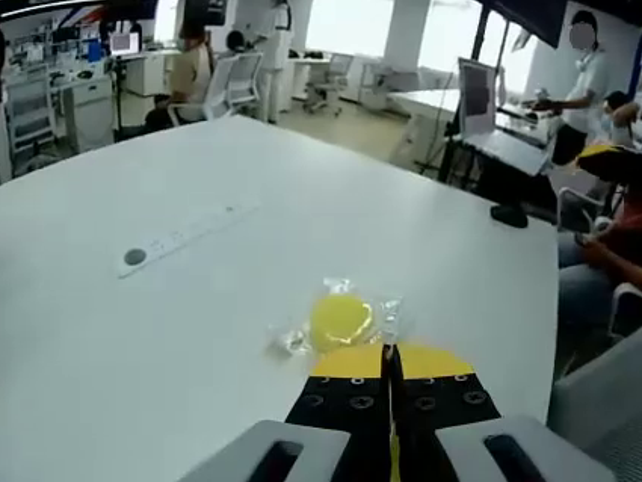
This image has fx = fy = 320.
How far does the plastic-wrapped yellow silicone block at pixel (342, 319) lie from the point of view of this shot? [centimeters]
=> Depth: 37.0 centimeters.
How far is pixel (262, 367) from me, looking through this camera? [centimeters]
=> Pixel (262, 367) sits about 34.5 centimeters away.
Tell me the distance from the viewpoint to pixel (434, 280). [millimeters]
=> Its depth is about 491 millimeters.
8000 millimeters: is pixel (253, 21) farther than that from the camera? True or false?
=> false
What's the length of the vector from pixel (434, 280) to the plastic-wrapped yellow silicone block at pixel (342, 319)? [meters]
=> Roughly 0.199 meters in a straight line.
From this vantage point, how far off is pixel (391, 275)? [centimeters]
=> Around 49.6 centimeters.
